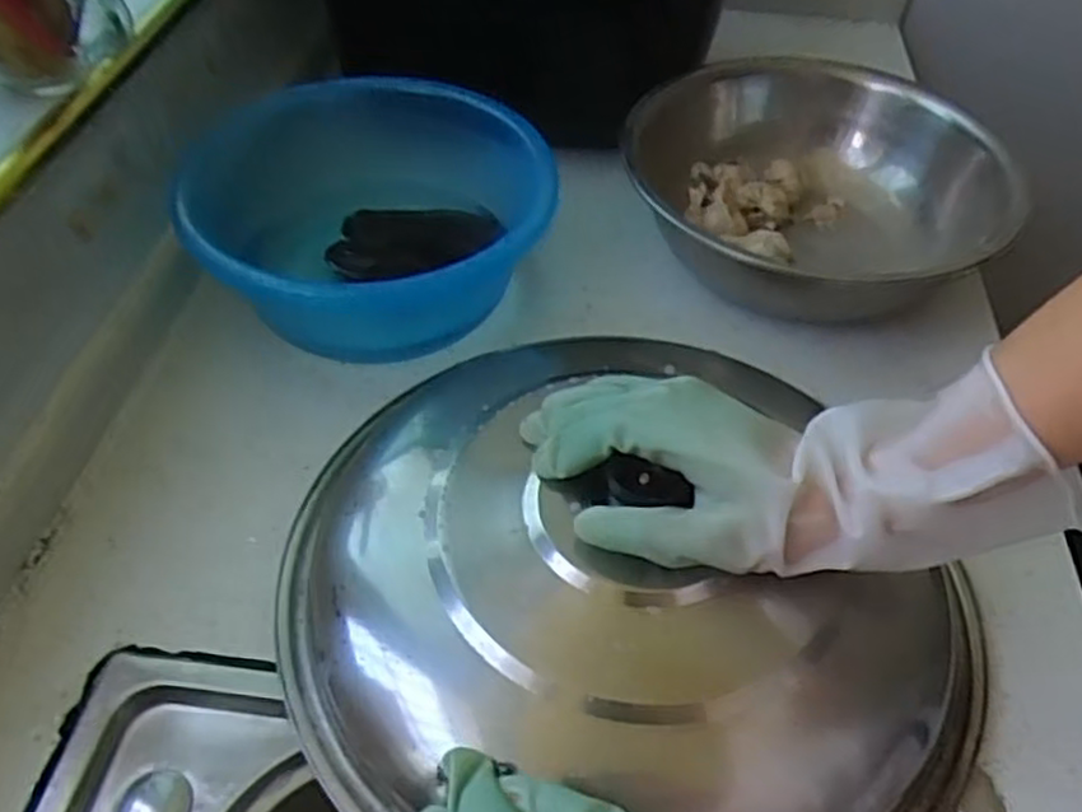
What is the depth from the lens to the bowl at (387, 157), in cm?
60.7
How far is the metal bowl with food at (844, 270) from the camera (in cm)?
64.9
